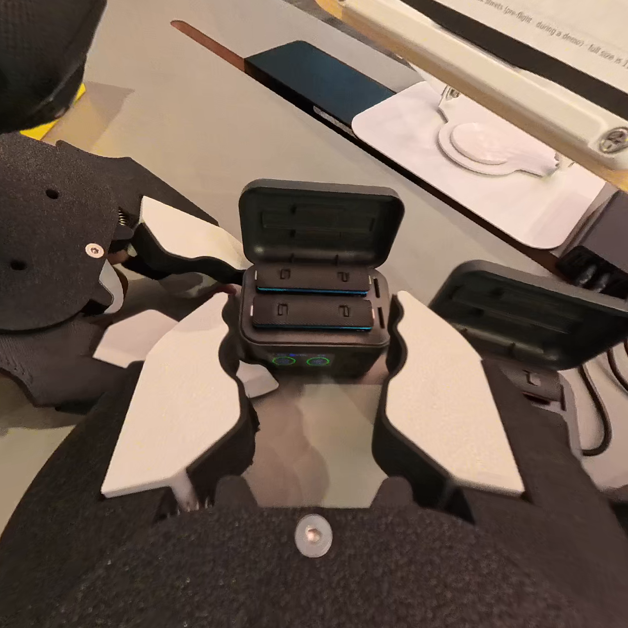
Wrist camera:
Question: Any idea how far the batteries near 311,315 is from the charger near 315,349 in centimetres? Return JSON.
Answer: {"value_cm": 1.7}

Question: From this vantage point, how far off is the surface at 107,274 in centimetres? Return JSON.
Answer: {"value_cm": 14.0}

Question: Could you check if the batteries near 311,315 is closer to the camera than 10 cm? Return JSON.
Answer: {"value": false}

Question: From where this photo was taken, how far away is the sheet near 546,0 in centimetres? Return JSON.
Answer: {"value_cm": 16.1}

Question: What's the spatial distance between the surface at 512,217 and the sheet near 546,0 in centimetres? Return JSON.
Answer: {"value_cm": 14.5}

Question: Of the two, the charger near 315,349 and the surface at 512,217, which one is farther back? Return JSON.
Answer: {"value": "surface at 512,217"}

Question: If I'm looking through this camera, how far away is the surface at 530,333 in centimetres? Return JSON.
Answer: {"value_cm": 15.2}

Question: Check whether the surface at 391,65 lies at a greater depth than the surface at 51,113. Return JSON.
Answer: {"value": true}

